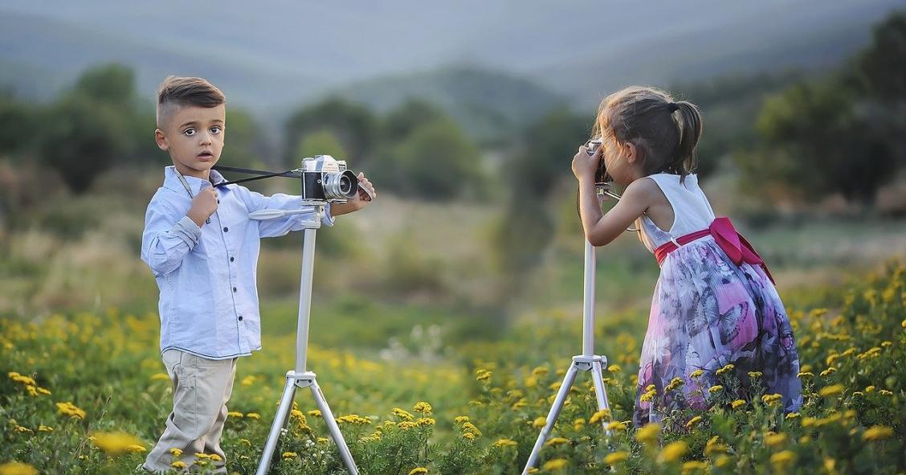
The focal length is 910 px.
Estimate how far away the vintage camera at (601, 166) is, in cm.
351.0
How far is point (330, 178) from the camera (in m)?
3.16
